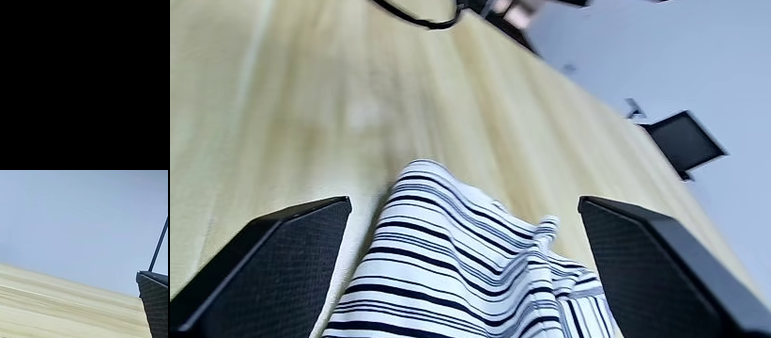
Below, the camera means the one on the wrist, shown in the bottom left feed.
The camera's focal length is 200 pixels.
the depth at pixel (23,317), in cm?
43.3 centimetres
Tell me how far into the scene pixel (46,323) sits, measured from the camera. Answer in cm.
43.9 centimetres
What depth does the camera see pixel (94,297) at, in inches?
29.2 inches
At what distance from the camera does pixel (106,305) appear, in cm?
69.3 centimetres
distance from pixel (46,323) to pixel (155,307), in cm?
39.7 centimetres
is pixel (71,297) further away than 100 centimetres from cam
Nope
